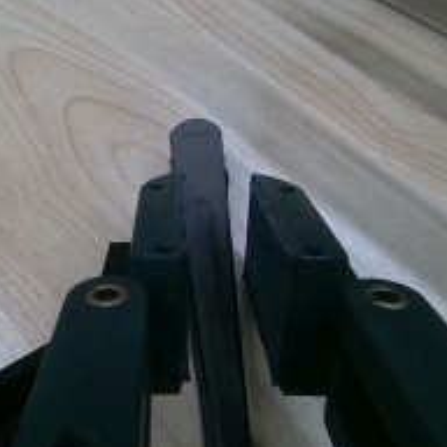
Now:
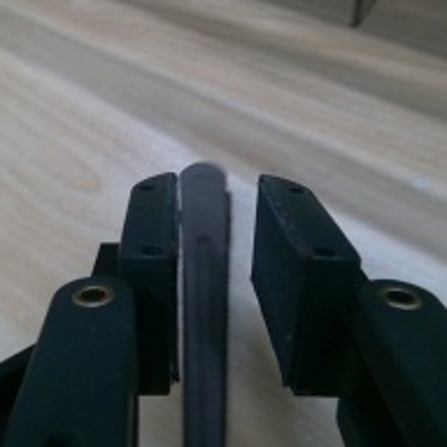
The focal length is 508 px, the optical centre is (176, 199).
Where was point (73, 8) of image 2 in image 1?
[374, 112]
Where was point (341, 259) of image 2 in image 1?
on the gripper
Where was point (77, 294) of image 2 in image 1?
on the gripper
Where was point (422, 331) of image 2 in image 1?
on the gripper
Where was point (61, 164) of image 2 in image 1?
hidden
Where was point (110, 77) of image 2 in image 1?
out of view
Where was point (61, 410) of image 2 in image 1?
on the gripper
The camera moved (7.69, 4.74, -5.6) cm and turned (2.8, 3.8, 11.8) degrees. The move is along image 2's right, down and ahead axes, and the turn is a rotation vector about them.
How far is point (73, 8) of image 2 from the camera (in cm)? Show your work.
Match in image 1: (374, 112)
Lens distortion: small
Corrected for the turn = (374, 112) rotated by (-2.8, -3.8, -11.8) degrees = (316, 105)
Shift in x = 316 - 73 = 243 px
Pixels from centre = 316 - 176 = 140 px
Depth = (focal length * move right - pixels from centre * move ahead) / shift = (508 * 7.69 - 140 * (-5.6)) / 243 = (3906.52 - (-784)) / 243 = 4690.52 / 243 = 19.3 cm
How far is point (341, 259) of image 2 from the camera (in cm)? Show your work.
Match in image 1: it moves with the camera, so can't triangulate
Estimated depth: about 7.2 cm
